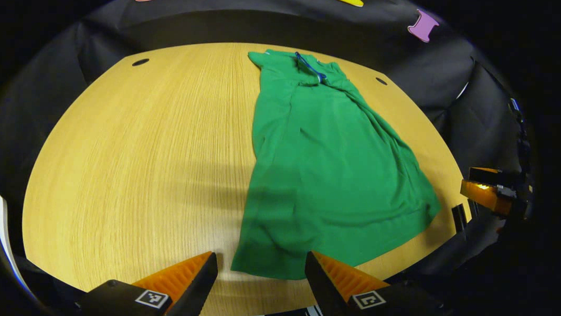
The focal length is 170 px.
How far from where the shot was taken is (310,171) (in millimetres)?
199

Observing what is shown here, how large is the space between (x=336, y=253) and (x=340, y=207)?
6.1cm

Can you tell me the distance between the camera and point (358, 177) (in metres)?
0.211

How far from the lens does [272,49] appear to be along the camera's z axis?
0.409 meters

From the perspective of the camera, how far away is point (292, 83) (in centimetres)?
29.1

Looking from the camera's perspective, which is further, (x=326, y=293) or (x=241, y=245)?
(x=241, y=245)

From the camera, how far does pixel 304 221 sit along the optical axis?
0.523ft

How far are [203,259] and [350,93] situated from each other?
0.395 m

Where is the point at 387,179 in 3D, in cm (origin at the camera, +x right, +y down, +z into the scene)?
(16.6, 3.4, 22.1)

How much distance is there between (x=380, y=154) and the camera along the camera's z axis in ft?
0.806

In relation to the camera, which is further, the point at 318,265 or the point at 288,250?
the point at 288,250

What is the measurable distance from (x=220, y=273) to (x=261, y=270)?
0.041 m

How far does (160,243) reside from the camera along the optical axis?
0.374 feet

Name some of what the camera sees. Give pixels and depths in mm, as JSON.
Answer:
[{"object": "wooden table", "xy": [140, 164], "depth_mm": 150}, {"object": "green shirt", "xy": [324, 164], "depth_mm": 207}]

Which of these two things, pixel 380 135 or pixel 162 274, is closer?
pixel 162 274

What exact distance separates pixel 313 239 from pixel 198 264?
4.45 inches

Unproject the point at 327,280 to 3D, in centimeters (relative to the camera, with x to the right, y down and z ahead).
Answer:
(3.3, 8.8, 7.8)

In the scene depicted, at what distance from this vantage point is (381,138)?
269 millimetres
